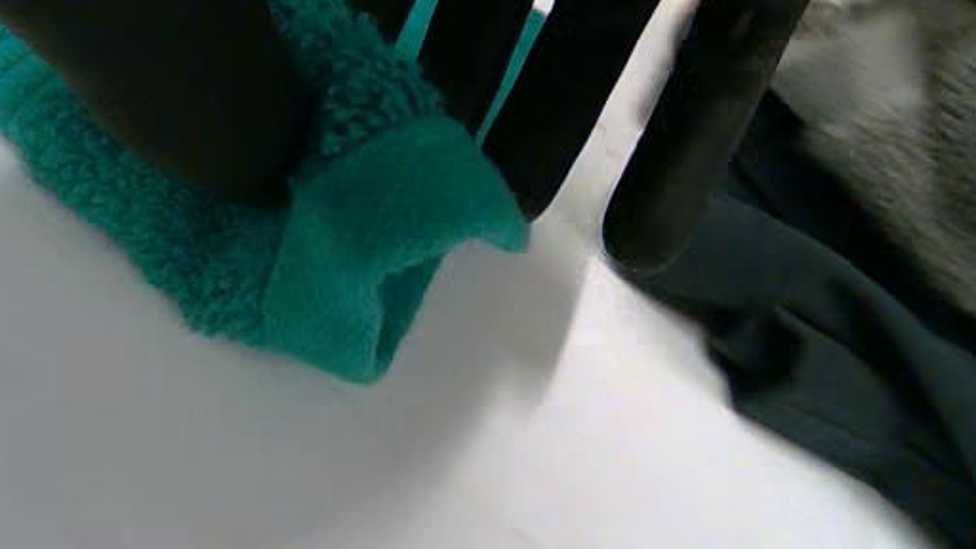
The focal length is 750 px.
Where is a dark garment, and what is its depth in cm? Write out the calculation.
Pixel: (839, 353)
Opposite edges: (815, 452), (963, 314)
Apparent span = √((963 − 815)² + (452 − 314)²) = 202 px
Physical span ≈ 4.6 cm
Distance = focal length × physical span / apparent span = 750 × 4.6 / 202 = 17.1 cm
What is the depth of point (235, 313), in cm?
11.4
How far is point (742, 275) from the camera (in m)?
0.176
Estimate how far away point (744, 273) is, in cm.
17.6
